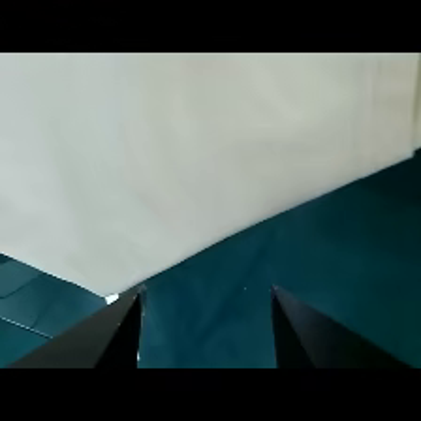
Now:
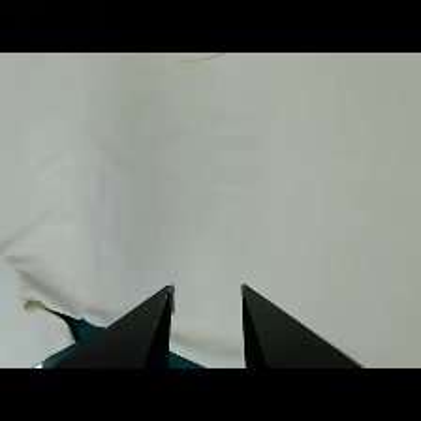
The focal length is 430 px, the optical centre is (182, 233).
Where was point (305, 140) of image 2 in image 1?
out of view
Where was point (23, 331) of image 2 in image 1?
out of view
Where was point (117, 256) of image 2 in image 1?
[12, 138]
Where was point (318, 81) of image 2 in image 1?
out of view
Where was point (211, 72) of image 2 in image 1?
out of view
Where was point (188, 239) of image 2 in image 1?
[81, 81]
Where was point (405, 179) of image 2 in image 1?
out of view
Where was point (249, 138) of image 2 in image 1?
out of view
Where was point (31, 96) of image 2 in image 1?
out of view
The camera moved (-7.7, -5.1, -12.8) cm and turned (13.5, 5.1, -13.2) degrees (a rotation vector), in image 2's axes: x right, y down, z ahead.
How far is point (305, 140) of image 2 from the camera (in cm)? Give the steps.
Match in image 1: out of view, so can't triangulate
Depth ≈ 34.1 cm
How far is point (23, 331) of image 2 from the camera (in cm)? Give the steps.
Match in image 1: out of view, so can't triangulate
Depth ≈ 53.5 cm
